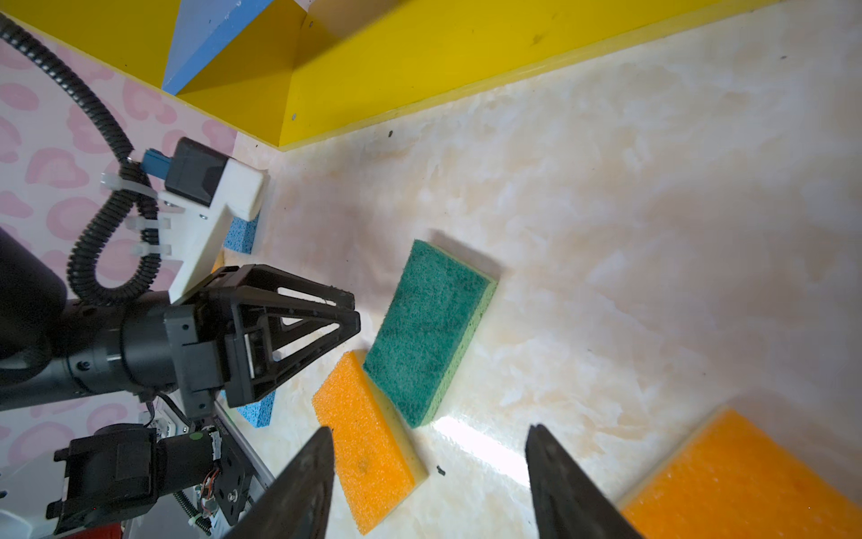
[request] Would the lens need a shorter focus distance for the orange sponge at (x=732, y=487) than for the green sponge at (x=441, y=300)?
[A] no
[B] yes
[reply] [B]
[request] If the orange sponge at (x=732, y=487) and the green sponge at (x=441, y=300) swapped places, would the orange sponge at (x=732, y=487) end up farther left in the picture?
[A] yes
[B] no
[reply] [A]
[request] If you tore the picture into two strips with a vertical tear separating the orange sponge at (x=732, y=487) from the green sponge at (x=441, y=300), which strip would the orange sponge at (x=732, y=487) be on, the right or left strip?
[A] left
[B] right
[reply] [B]
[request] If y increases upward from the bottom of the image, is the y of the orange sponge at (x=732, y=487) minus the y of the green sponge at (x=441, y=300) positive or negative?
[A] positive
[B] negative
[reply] [B]
